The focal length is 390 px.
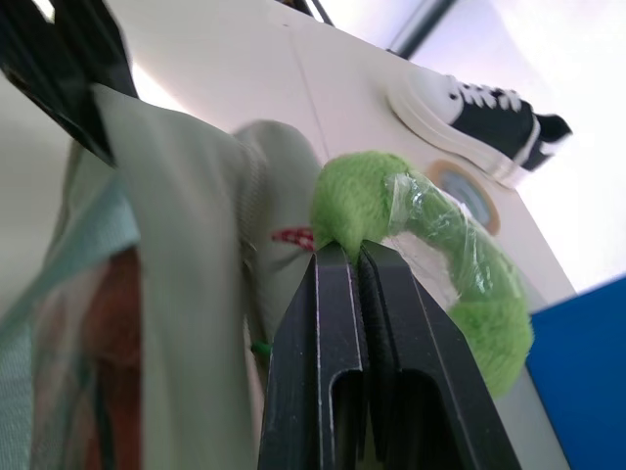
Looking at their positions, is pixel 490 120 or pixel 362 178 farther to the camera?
pixel 490 120

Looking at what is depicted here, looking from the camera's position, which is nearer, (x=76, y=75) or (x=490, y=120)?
(x=76, y=75)

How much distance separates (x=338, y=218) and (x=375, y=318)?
1.48 inches

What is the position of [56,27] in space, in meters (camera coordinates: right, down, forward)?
(-0.074, -0.061, 0.113)

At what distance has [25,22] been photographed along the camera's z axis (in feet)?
0.342

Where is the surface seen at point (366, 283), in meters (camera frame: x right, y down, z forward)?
(0.011, 0.009, 0.075)

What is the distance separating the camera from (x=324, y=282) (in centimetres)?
7.1

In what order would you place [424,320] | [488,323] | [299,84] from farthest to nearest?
1. [299,84]
2. [488,323]
3. [424,320]

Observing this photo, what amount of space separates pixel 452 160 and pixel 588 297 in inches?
10.35

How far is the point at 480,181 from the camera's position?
1.823 feet

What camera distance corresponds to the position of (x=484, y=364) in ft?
0.333

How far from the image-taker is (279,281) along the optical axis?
109 mm

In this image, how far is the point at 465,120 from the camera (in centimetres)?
51.3

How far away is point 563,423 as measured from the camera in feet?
1.146

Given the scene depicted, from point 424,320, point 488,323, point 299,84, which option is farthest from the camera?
point 299,84

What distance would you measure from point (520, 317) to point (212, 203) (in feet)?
0.299

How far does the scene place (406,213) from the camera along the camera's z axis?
4.45 inches

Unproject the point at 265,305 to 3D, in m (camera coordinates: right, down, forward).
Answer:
(-0.012, 0.020, 0.108)

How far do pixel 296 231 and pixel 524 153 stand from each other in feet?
1.674

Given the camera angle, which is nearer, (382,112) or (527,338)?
(527,338)

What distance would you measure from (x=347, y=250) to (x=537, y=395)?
392mm

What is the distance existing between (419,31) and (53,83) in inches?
42.14

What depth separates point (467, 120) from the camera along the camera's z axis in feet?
1.684
